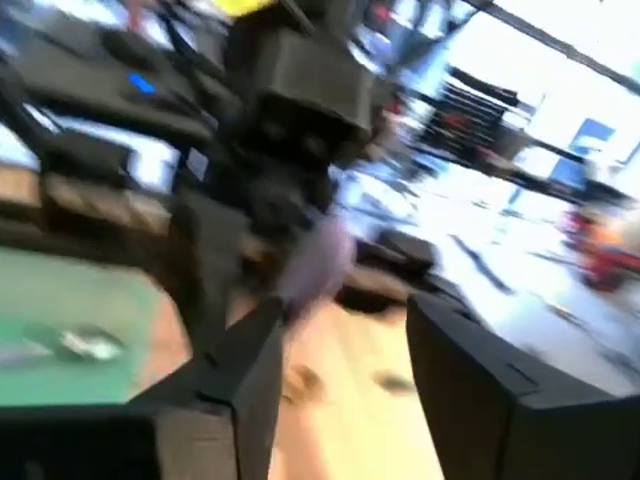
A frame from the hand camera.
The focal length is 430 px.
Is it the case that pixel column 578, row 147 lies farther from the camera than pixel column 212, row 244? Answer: yep
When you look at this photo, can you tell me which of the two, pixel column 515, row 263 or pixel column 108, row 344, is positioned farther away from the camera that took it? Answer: pixel column 515, row 263
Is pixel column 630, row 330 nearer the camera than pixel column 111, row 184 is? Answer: nope
